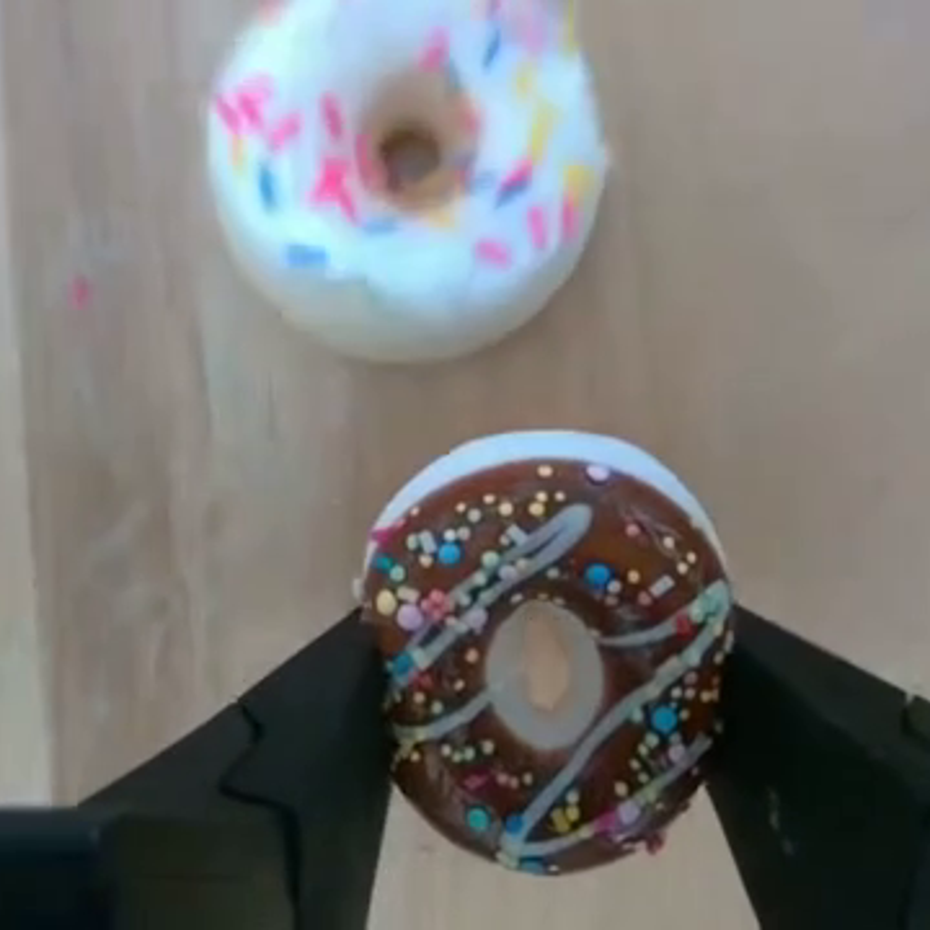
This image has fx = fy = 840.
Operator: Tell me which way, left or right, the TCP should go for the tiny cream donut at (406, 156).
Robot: Left, judging by the image.
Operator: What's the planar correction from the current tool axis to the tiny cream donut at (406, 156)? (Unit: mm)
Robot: Move 16mm to the left and 57mm up.
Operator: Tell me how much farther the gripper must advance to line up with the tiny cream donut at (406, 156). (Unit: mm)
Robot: Close to 10mm.
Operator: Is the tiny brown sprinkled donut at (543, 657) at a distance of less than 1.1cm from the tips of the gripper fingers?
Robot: Nope
